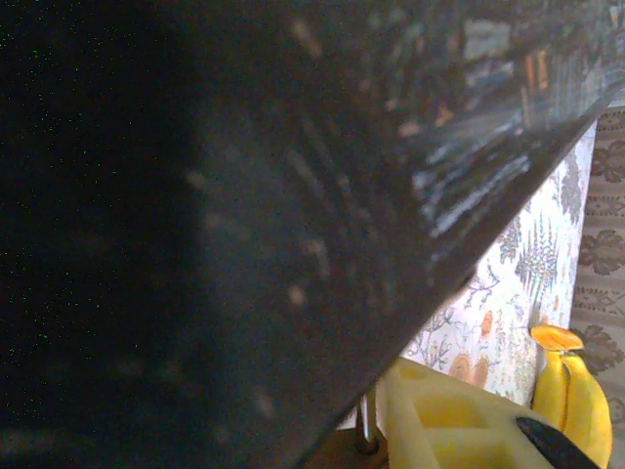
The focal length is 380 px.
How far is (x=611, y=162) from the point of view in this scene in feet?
1.887

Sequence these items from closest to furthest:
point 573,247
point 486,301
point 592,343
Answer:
point 486,301 → point 573,247 → point 592,343

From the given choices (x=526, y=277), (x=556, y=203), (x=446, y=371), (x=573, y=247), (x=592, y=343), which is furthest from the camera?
(x=592, y=343)

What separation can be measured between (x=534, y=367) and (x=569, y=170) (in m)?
0.233

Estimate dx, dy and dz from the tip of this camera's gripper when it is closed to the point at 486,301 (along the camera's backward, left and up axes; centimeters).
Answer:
(-18.2, -12.3, -1.4)

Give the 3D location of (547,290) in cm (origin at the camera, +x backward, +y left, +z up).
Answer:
(-40.5, -24.9, -6.0)

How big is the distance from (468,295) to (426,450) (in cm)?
21.4

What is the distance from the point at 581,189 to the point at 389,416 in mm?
561

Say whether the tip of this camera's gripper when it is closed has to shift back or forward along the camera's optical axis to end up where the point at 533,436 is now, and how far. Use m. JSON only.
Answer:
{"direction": "back", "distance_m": 0.037}

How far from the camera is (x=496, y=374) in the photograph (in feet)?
0.999

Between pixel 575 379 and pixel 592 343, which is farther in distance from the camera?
pixel 592 343

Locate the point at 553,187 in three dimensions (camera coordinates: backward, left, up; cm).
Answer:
(-39.4, -24.8, 5.0)

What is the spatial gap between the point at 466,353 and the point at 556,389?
195 millimetres

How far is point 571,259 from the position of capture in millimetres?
487

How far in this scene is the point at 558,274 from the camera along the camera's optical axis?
43.8 centimetres

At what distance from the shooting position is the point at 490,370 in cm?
29.4

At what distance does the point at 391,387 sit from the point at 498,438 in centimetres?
2.0

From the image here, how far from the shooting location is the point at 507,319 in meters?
0.315

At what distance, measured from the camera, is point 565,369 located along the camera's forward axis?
37.3 cm

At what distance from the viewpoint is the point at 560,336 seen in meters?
0.348

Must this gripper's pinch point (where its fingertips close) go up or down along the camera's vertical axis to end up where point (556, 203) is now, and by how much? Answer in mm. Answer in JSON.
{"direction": "up", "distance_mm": 68}

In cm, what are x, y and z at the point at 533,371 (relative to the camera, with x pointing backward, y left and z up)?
(-39.0, -22.5, -14.1)

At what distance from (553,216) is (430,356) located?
279 mm

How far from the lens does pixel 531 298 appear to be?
0.363m

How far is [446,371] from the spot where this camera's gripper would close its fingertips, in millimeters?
170

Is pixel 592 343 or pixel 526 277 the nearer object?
pixel 526 277

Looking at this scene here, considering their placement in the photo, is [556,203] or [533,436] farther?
[556,203]
